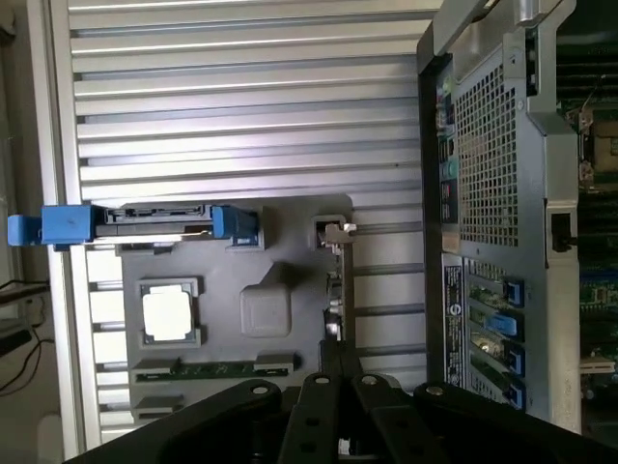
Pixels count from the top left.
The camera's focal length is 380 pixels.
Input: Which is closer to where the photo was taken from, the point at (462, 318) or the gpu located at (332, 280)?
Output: The gpu located at (332, 280).
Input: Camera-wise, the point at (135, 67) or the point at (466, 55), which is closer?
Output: The point at (466, 55).
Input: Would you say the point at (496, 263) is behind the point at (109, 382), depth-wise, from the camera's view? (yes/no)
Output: No.
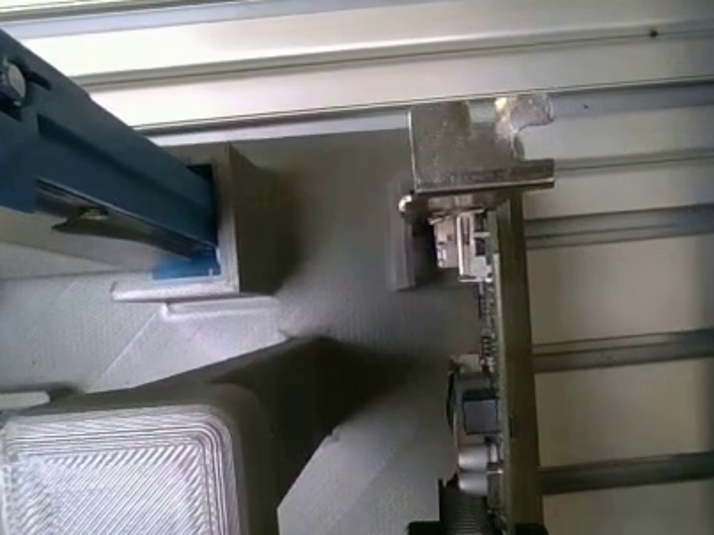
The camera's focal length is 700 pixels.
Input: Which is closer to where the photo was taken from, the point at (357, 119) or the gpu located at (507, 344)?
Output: The gpu located at (507, 344).
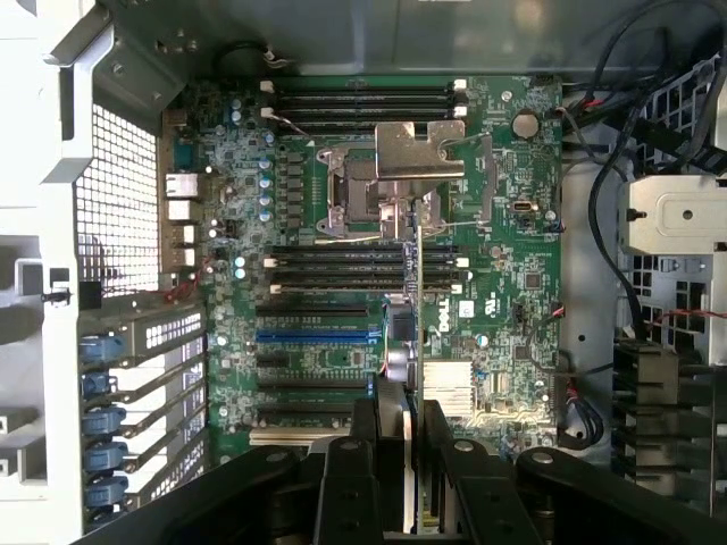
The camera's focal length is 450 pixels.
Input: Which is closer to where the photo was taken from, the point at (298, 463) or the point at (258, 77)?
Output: The point at (298, 463).
